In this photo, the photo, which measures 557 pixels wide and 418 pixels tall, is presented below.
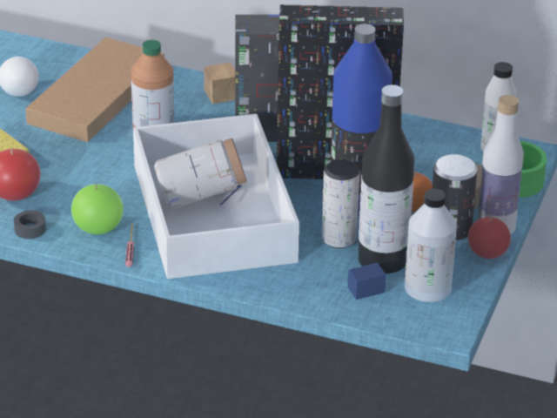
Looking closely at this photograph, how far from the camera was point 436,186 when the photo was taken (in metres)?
3.006

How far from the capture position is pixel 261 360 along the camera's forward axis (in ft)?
12.472

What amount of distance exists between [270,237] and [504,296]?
0.850 meters

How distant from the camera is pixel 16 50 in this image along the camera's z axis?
11.430 feet

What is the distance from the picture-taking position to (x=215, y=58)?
11.847ft

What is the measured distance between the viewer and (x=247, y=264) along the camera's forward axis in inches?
117.49

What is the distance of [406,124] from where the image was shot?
3.315 m

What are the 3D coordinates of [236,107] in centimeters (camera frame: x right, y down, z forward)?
(-6.8, -16.4, 322.4)

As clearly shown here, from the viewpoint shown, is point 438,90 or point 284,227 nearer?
point 284,227

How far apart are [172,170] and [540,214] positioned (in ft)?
2.662

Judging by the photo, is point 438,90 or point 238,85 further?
point 438,90

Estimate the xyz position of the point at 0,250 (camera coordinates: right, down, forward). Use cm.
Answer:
(-42.4, 6.3, 303.6)

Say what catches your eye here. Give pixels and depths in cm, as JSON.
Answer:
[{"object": "screwdriver", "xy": [130, 250], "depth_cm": 300.4}, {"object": "can", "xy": [340, 203], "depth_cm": 297.9}]

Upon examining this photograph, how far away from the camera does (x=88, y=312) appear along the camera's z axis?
3.913 meters

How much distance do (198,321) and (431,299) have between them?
41.03 inches

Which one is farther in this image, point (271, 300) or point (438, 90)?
point (438, 90)

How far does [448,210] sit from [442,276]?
0.471 ft

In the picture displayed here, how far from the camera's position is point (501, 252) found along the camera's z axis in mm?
2994
